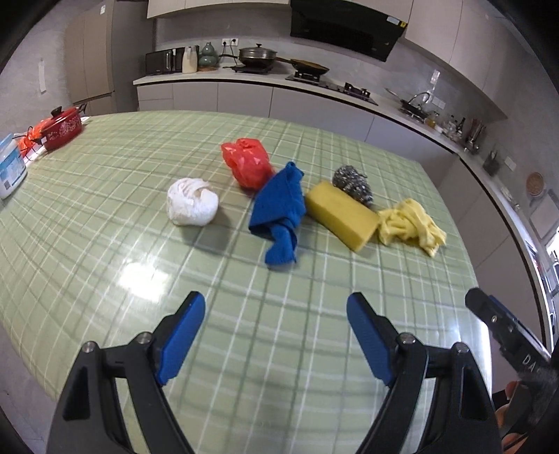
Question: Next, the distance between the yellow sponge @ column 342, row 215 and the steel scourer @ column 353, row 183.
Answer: 0.062 m

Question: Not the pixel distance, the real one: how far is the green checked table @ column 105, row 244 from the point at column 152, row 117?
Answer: 0.447 m

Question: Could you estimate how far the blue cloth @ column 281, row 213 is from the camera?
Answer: 0.226 m

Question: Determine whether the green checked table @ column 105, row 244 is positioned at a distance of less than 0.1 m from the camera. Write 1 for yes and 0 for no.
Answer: 0

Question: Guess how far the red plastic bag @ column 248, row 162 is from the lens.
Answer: 0.259 m

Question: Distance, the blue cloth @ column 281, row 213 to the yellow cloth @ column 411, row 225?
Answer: 0.193 m

